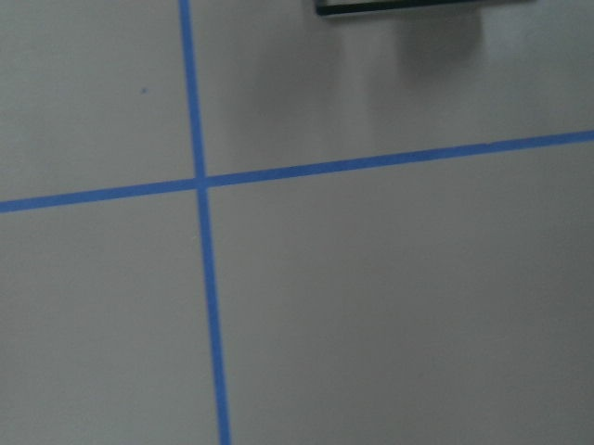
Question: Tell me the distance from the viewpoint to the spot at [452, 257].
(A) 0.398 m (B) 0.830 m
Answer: A

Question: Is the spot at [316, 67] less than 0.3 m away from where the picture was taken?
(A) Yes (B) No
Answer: B

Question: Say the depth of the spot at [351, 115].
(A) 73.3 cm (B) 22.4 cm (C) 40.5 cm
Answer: C

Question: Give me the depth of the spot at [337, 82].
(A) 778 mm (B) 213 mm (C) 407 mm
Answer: C

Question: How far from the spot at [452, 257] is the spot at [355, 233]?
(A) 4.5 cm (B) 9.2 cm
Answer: B

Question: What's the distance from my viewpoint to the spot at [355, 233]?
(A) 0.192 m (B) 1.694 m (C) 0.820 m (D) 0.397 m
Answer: D

